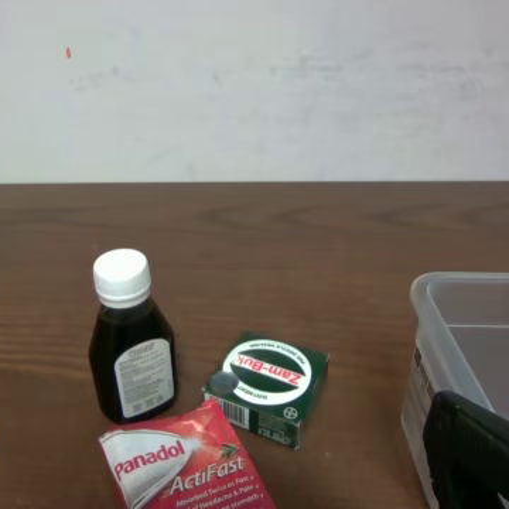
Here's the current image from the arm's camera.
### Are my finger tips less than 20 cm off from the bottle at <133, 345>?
Yes.

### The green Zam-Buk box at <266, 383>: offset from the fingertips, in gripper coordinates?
4.3 cm right, then 12.2 cm down, then 14.8 cm forward.

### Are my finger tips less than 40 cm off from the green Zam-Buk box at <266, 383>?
Yes.

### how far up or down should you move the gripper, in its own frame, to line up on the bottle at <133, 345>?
8.6 cm down.

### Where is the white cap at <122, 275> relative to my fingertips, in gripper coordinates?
3.9 cm left, then 4.4 cm down, then 14.3 cm forward.

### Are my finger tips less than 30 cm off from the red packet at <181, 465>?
Yes.

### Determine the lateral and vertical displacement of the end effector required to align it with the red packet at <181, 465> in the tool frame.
0.7 cm left, then 12.1 cm down.

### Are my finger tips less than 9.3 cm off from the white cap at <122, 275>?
No.

